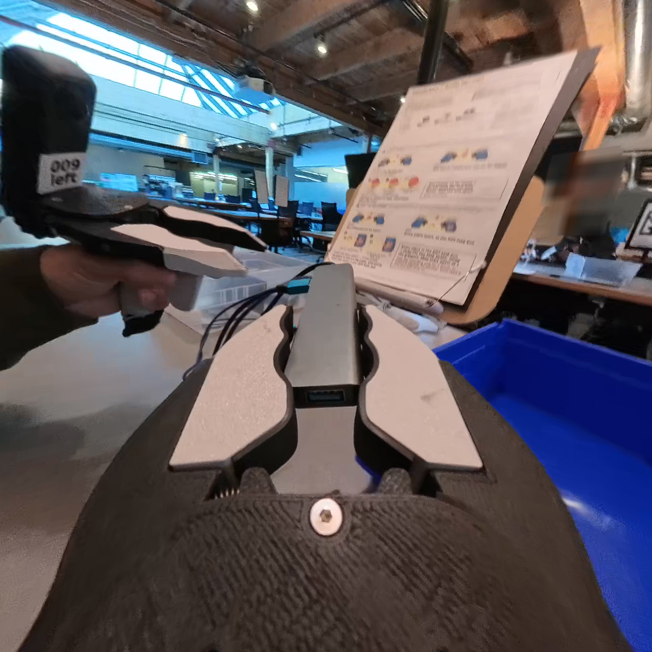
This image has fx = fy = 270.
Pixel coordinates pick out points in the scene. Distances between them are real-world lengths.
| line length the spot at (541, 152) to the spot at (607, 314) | 1299 mm |
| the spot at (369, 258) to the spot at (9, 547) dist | 514 mm |
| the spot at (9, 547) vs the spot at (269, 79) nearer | the spot at (9, 547) |
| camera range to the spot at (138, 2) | 3628 mm |
